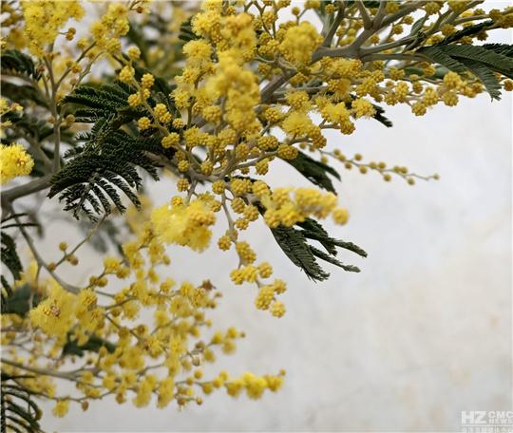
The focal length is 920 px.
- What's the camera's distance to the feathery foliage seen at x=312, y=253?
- Close to 31.0 cm.
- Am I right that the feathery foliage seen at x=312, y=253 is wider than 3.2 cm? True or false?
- False.
